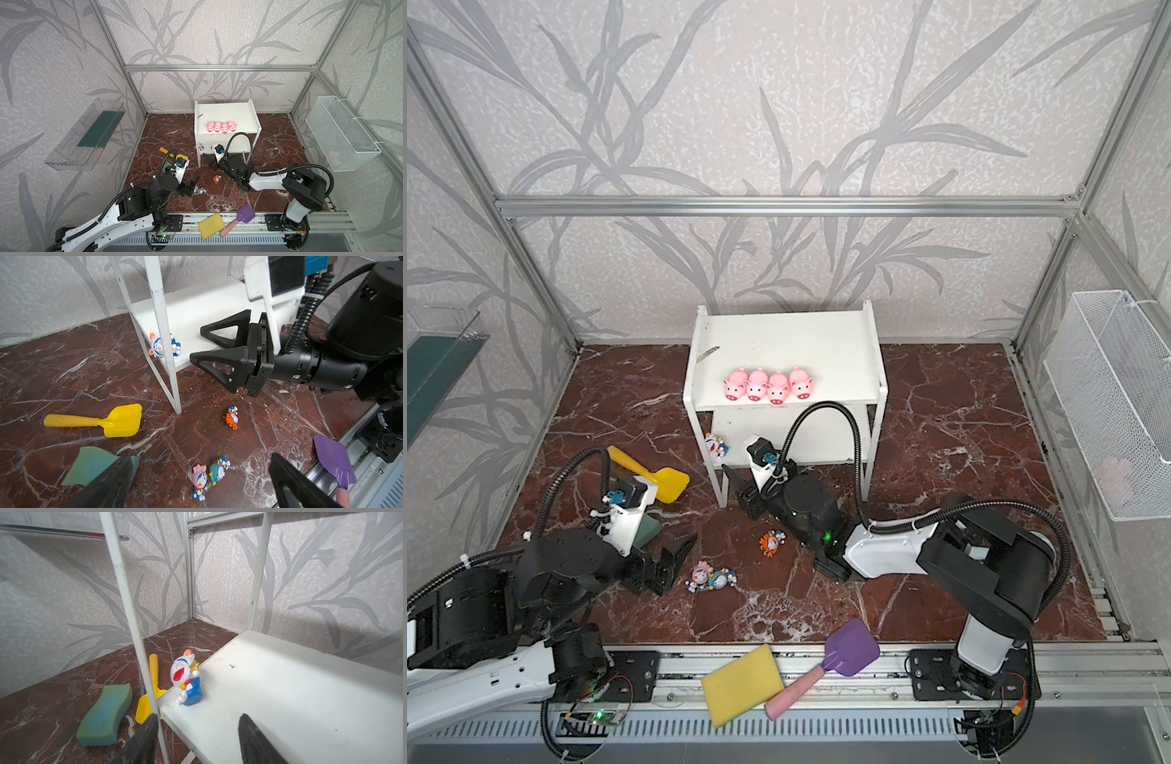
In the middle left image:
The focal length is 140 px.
Input: Give the lateral move that would center the gripper on the orange figurine at (x=232, y=418). Use inches. Roughly is fine.
Output: 3 right
Input: Determine, in the wrist camera frame, whether the TCP must shift up or down to point straight at the teal figurine at (x=216, y=470).
Output: down
Input: Give the up/down error between the gripper's forward axis and the pink figurine at (x=199, y=480), measured in the wrist camera view. Use inches. Roughly is fine.
Output: 7 down
Input: need to line the fingers up with the teal figurine at (x=216, y=470), which way, left or right?
Output: right
Input: Sideways move to line up with the yellow shovel at (x=98, y=422), please. Use inches. Roughly is fine.
Output: 9 left
Input: How far ahead of your fingertips is the teal figurine at (x=216, y=470), counting only the way the gripper faces? Use inches. Roughly is fine. Leave out the unit.
Output: 4
